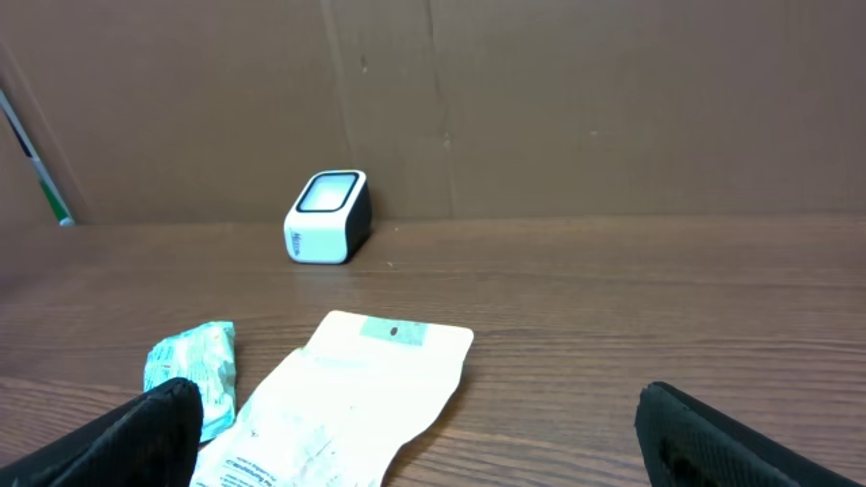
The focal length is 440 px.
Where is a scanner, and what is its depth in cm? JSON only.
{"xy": [329, 214], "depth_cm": 55.8}
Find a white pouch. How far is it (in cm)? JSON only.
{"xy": [338, 406], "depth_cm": 31.5}
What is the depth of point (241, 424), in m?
0.308
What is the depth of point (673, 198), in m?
0.568
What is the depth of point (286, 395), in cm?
32.4
